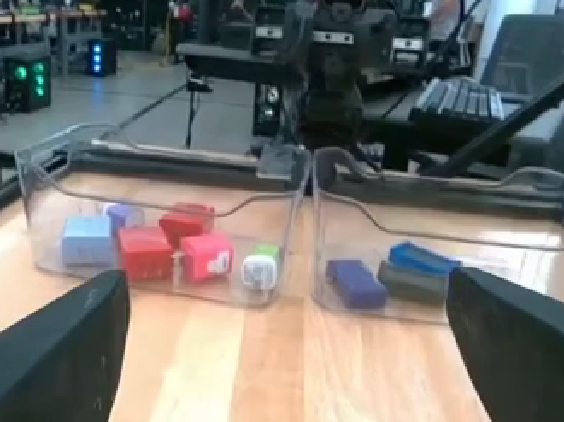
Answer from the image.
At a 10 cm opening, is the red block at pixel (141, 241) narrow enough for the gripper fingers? yes
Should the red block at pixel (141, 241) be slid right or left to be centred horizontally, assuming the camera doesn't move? right
